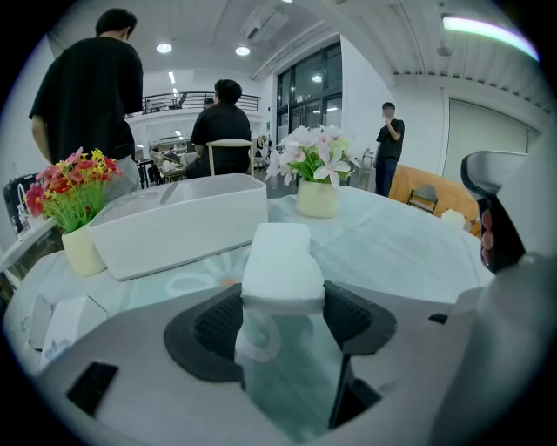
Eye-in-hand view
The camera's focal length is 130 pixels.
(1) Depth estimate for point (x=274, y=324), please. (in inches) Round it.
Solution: 4 inches
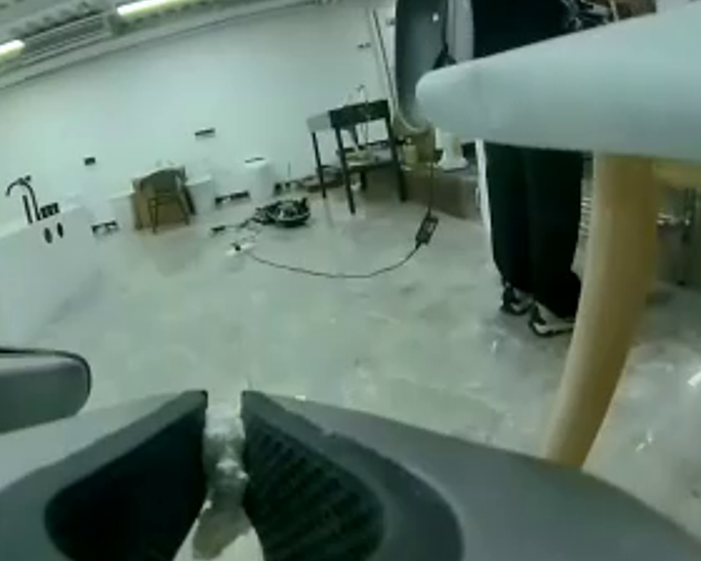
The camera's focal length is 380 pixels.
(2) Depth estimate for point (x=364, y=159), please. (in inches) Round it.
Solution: 124 inches
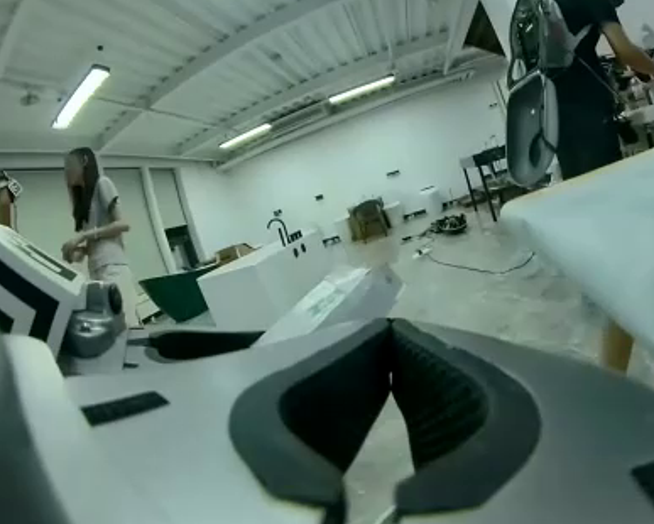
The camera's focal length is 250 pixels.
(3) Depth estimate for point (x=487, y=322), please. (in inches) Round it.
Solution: 45 inches
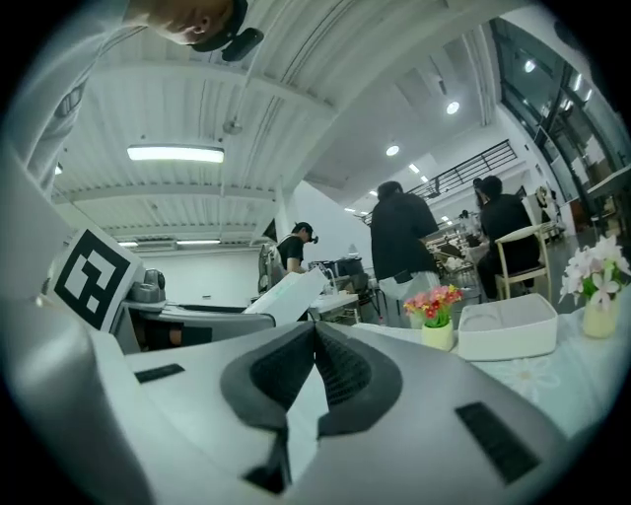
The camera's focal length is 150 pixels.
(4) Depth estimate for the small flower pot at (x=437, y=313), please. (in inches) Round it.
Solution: 13 inches
